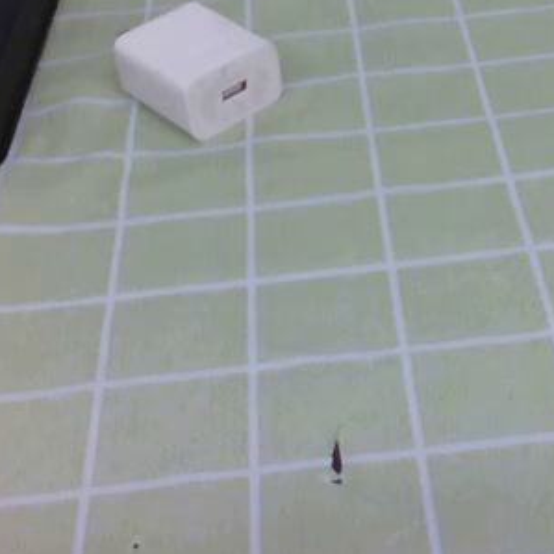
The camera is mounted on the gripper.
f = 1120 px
Measured across, the white cube comes to 5.8 cm.
